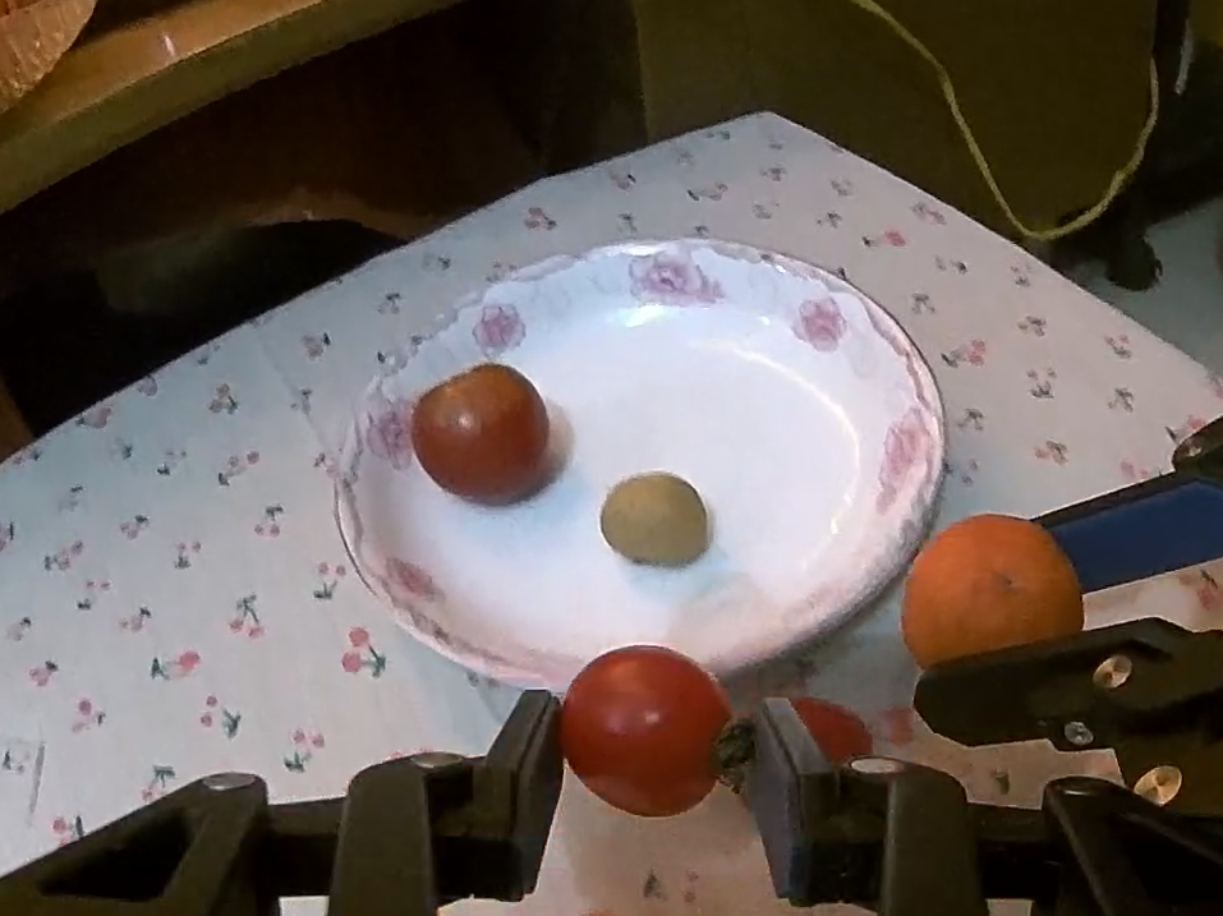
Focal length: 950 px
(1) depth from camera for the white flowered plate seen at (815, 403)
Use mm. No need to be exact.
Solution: 305 millimetres
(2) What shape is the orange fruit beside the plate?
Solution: Round, like a ball
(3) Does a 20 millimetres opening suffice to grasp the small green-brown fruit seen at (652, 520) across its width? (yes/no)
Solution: no
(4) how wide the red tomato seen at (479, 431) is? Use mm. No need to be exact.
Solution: 42 millimetres
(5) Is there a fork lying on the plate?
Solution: No, there is no fork on the plate.
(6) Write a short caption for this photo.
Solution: A gripper holds a red tomato near a flowered plate on a cherry-print tablecloth.
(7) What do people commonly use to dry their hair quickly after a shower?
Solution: A hair dryer
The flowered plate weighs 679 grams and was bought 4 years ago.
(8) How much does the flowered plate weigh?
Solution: The flowered plate weighs 679 grams.
